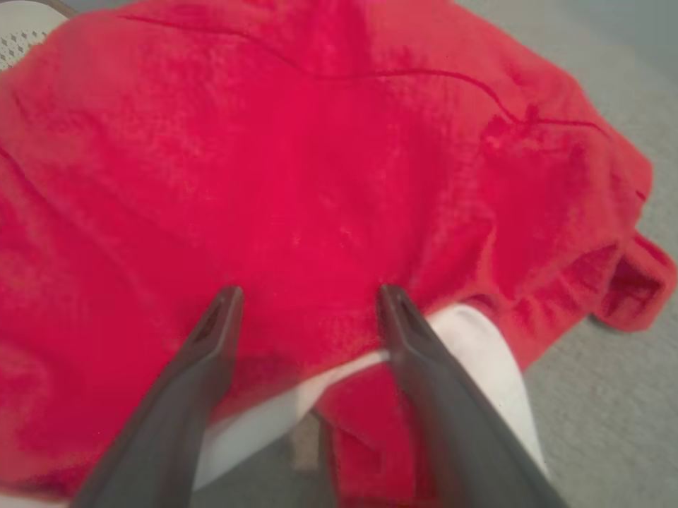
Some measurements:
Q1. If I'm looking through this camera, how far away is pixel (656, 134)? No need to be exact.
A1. 187 mm.

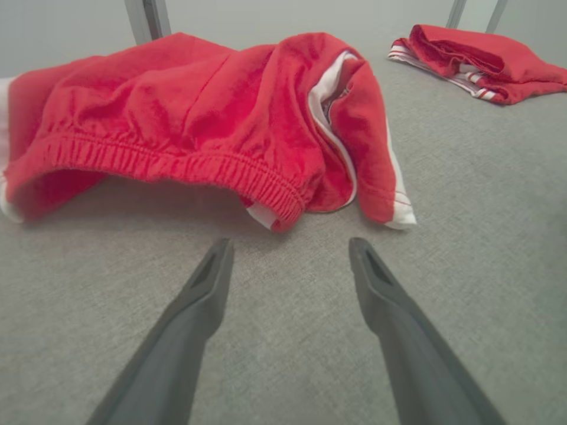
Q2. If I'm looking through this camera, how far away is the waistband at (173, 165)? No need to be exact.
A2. 130 mm.

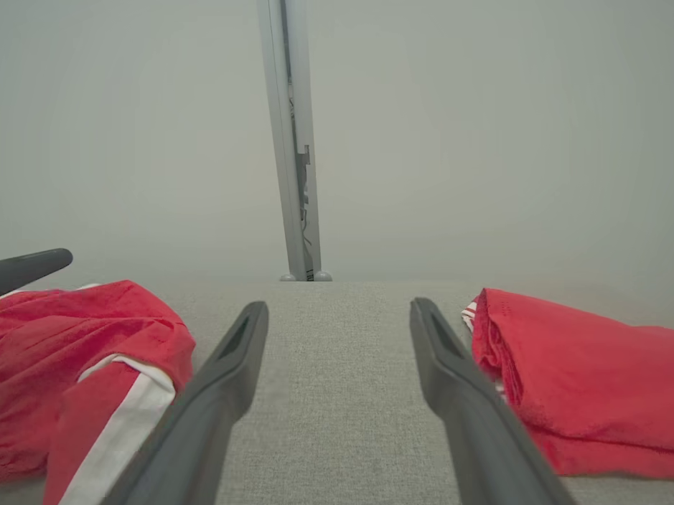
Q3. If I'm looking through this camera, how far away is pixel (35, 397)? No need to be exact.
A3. 199 mm.

